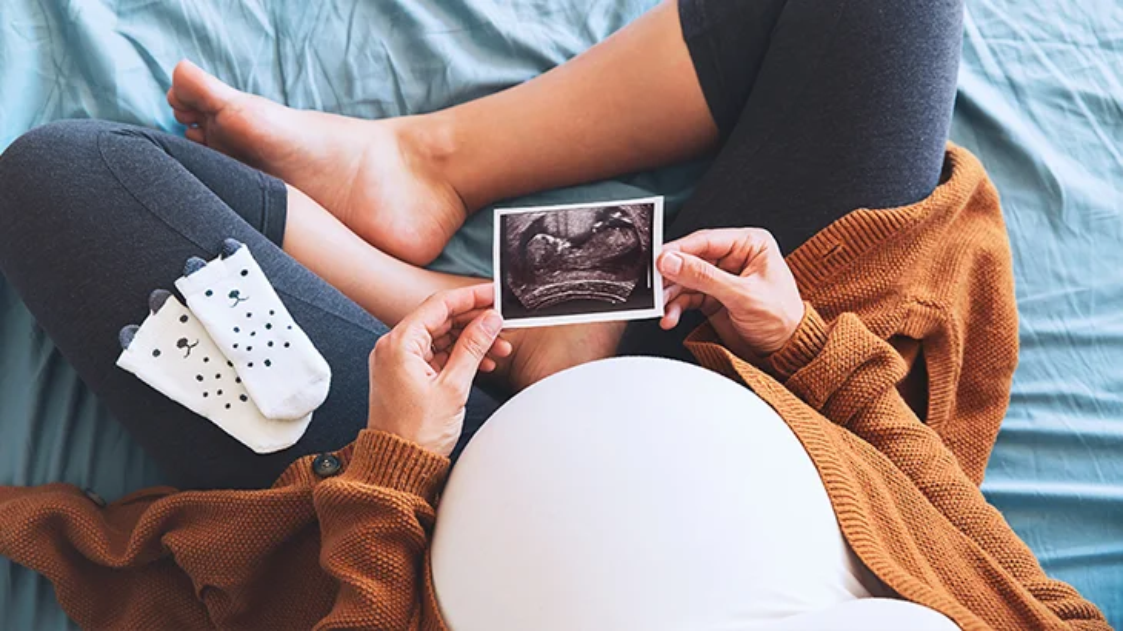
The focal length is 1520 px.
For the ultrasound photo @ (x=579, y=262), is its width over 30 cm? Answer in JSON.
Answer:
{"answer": false}
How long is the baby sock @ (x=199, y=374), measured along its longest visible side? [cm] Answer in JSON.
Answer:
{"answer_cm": 13.0}
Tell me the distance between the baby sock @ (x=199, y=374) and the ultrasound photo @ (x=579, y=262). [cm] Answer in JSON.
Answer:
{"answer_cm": 26.3}
